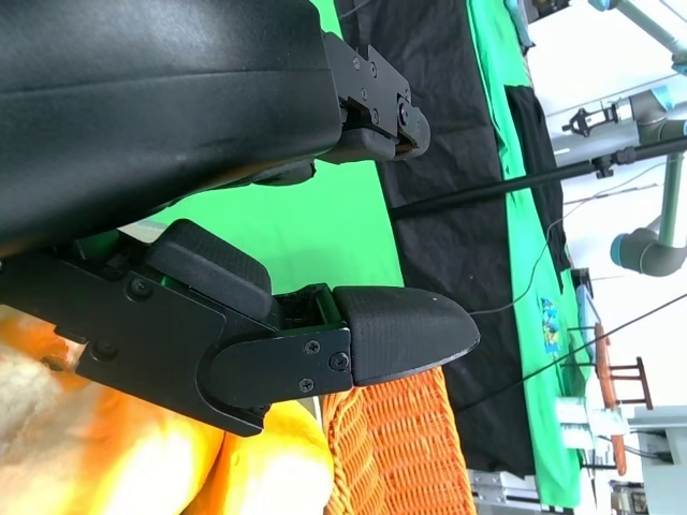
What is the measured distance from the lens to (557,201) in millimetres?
1221

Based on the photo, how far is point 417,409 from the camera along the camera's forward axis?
0.405 m

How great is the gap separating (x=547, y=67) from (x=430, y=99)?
1134mm

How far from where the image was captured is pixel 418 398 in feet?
1.322

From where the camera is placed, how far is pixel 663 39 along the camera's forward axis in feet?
4.057

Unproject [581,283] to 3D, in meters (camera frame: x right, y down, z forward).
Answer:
(0.866, 0.095, 1.564)

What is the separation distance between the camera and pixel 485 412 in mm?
903

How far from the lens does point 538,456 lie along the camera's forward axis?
2.777ft

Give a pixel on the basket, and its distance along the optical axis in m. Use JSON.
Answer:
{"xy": [397, 452], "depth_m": 0.411}

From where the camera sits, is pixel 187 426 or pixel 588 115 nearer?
pixel 187 426

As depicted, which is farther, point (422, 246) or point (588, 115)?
point (588, 115)

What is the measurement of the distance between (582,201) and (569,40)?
629 mm

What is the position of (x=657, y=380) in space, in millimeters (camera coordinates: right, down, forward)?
(1312, 521, 1770)

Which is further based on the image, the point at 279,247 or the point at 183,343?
the point at 279,247

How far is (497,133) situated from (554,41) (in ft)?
3.675

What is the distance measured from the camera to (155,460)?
0.434 feet

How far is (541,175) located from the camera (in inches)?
29.74

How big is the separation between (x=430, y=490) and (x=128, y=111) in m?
0.446
